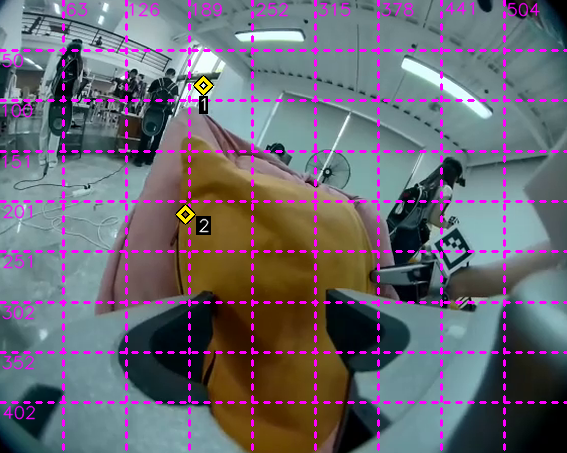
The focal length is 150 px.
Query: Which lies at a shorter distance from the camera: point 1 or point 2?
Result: Point 2.
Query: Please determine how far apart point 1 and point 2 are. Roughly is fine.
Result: 659 cm.
